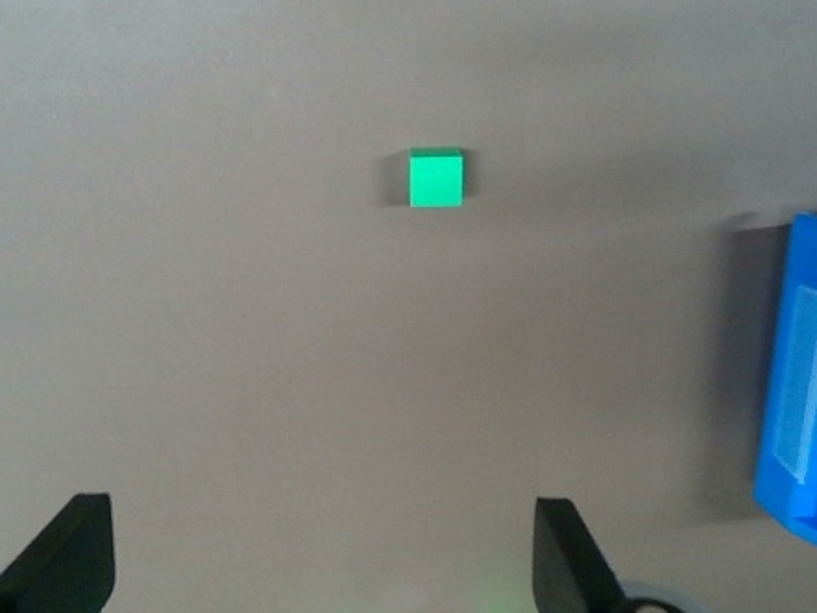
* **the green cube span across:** 0.037 m
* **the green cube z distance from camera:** 0.499 m
